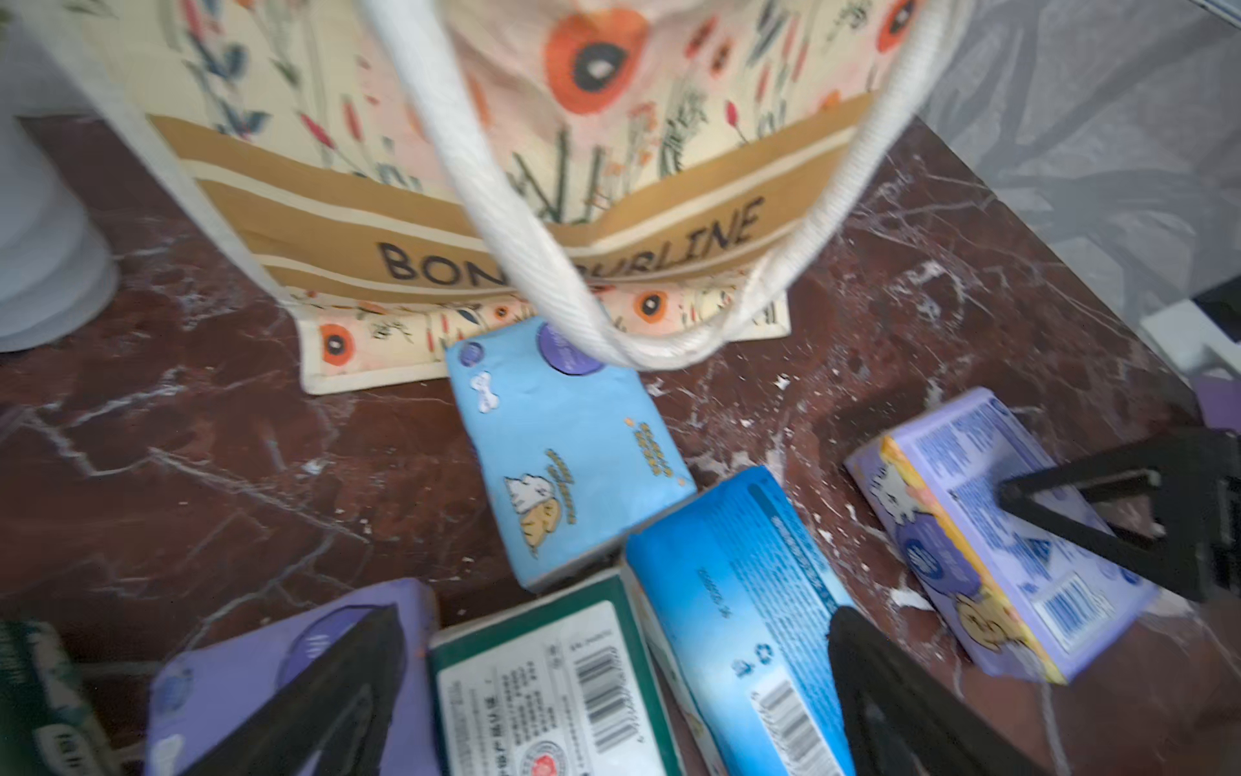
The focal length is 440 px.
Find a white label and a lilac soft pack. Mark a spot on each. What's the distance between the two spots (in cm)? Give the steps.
White label: at (557, 693), depth ≈ 18.0 cm
Lilac soft pack: at (256, 664), depth ≈ 16.8 cm
Difference in the image plane ≈ 11.6 cm
Depth difference = 18.0 - 16.8 = 1.2 cm
Total distance = √(difference in the image plane² + depth difference²) = √(11.6² + 1.2²) = 11.7 cm
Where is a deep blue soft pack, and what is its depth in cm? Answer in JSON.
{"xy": [731, 606], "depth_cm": 19.6}
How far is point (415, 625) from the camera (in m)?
0.188
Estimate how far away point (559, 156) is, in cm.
14.9
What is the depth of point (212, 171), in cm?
16.6
